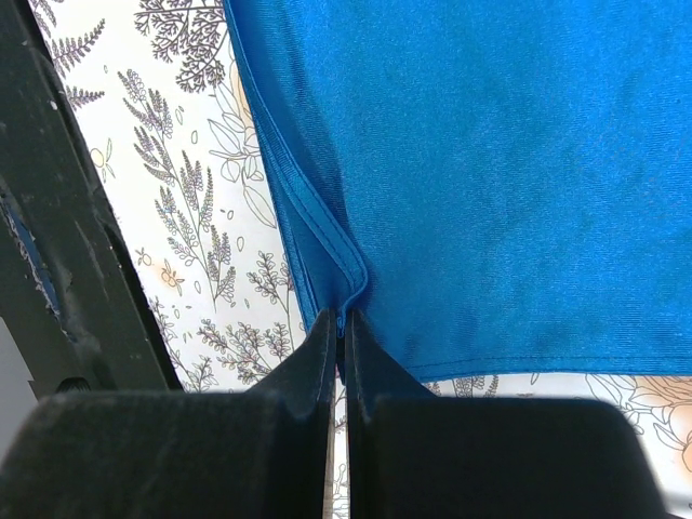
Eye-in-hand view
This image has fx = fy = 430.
[request] How far from the camera would you say point (564, 364) is?
A. 143.9 cm
B. 14.9 cm
C. 31.8 cm
D. 67.7 cm
[reply] B
[request] Looking at this photo, is point (20, 236) farther from the camera than point (481, 143)?
A. No
B. Yes
[reply] B
[request] In this picture, how far from the camera is point (62, 42)?
A. 18.0 cm
B. 10.2 cm
[reply] A
[request] Work out how much farther point (421, 162) lies from the camera than point (429, 424) does.
A. 11.1 cm
B. 5.7 cm
[reply] A
